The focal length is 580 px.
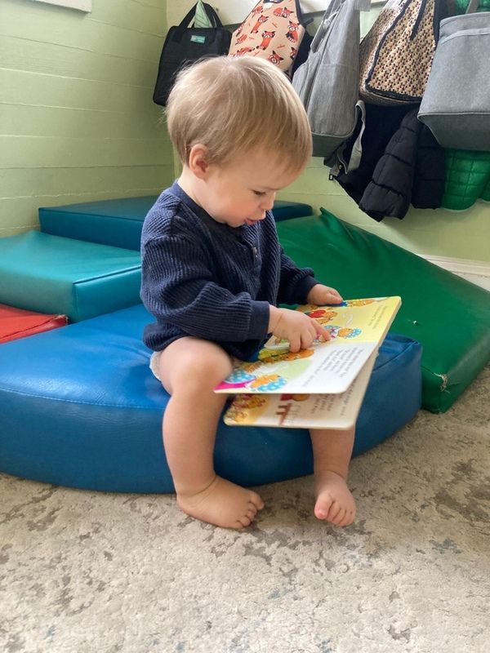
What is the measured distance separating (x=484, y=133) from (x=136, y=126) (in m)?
1.42

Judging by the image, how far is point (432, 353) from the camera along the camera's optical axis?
1.26m

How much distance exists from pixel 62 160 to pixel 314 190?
937mm

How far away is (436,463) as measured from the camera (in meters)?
1.04

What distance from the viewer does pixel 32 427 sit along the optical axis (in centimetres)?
95

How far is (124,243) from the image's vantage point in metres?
1.77

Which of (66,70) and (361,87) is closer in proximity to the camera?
(361,87)

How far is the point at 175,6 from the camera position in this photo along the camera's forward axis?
2.35m

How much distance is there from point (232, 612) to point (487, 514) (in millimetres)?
436

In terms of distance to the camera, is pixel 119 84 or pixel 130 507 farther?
pixel 119 84

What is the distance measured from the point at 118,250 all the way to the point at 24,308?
0.33 metres

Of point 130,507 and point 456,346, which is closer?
point 130,507

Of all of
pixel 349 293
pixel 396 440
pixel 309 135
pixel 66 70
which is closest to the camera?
pixel 309 135

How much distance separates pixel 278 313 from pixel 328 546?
13.9 inches

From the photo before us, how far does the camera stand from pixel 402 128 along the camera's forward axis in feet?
5.42

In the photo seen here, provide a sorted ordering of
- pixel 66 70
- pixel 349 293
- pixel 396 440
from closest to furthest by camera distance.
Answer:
1. pixel 396 440
2. pixel 349 293
3. pixel 66 70

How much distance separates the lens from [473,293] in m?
1.60

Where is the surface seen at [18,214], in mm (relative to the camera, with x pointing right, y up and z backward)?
(-779, 386, -1992)

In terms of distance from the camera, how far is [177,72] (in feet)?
7.03

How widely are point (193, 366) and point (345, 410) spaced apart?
23 centimetres

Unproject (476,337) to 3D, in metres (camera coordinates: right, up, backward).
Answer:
(0.54, -0.03, -1.36)

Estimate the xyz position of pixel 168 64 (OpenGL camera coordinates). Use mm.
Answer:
(-286, 984, -2170)

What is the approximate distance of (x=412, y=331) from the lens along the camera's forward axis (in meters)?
1.33
